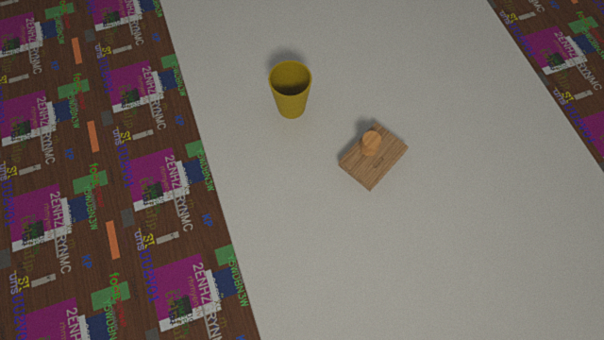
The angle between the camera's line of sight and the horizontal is 69 deg.
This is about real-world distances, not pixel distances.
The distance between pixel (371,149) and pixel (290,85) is 7.1 inches.
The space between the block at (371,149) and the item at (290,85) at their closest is 4.1 inches.
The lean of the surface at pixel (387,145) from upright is 90 deg.
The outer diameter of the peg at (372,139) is 1.1 inches.
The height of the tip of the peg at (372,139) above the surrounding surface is 1.2 inches.
